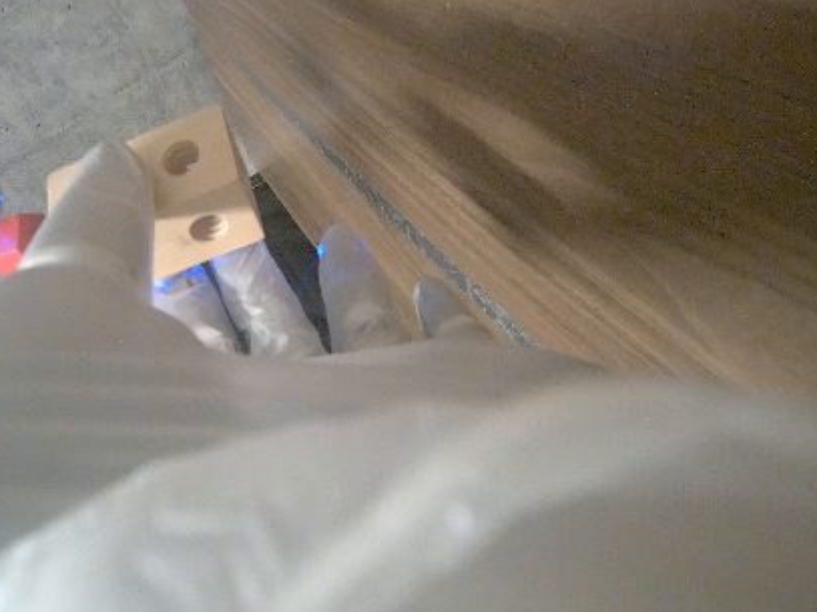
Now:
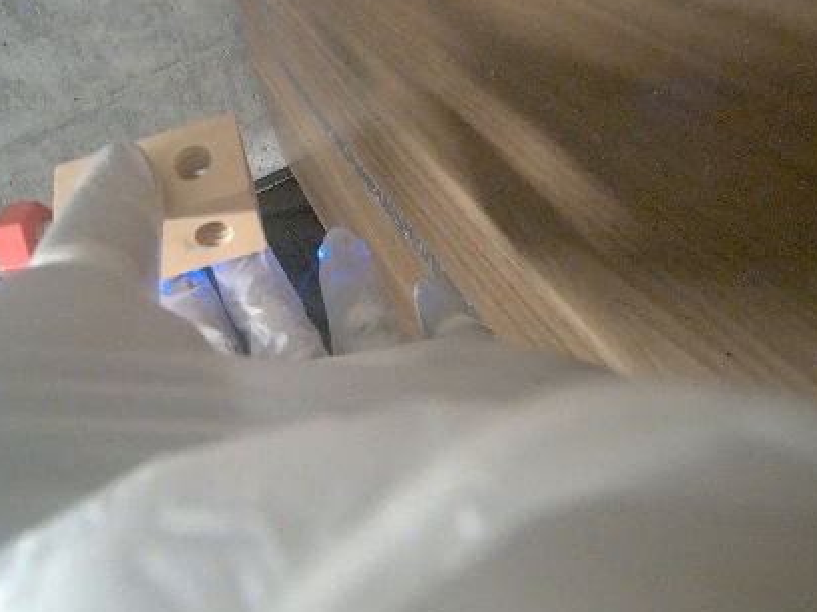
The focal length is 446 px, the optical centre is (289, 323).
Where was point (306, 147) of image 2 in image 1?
[276, 150]
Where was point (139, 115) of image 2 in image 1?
[104, 136]
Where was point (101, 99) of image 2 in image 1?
[63, 123]
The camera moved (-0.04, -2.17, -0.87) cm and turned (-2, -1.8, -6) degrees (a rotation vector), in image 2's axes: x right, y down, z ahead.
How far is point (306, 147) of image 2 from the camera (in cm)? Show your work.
In image 1: (276, 150)
Lens distortion: small, but non-square pixels can throw off triangulation
Depth ≈ 60.6 cm
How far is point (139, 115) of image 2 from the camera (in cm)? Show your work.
In image 1: (104, 136)
Lens distortion: small, but non-square pixels can throw off triangulation
Depth ≈ 77.2 cm
